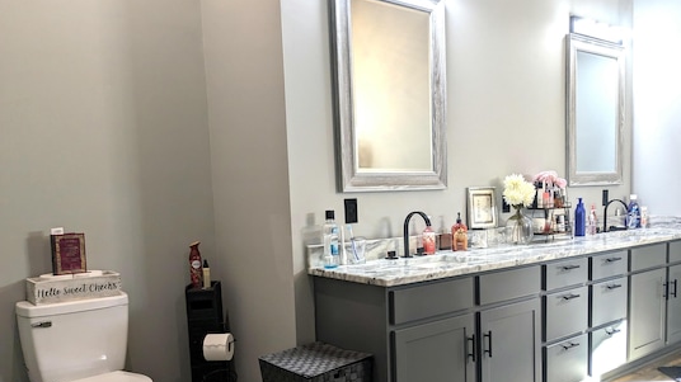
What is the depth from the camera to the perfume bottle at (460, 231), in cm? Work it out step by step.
Opposite edges: (459, 212), (459, 250)
Real span across the line of sight ~ 20.4 cm
Apparent span = 250 - 212 = 38 px
Focal length ~ 600 px
Depth = focal length * real span / apparent span = 600 * 20.4 / 38 = 322.1 cm
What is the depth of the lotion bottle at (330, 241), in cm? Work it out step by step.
Opposite edges: (330, 209), (331, 267)
Real span across the line of sight ~ 25.9 cm
Apparent span = sqrt((331 - 330)**2 + (267 - 209)**2) = 58 px
Depth = focal length * real span / apparent span = 600 * 25.9 / 58 = 267.9 cm
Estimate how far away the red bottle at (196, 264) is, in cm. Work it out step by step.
Opposite edges: (195, 241), (198, 288)
Real span across the line of sight ~ 23.0 cm
Apparent span = sqrt((198 - 195)**2 + (288 - 241)**2) = 47 px
Depth = focal length * real span / apparent span = 600 * 23.0 / 47 = 293.6 cm
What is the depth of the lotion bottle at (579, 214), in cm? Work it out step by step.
Opposite edges: (580, 197), (579, 237)
Real span across the line of sight ~ 25.1 cm
Apparent span = sqrt((580 - 579)**2 + (237 - 197)**2) = 40 px
Depth = focal length * real span / apparent span = 600 * 25.1 / 40 = 376.5 cm
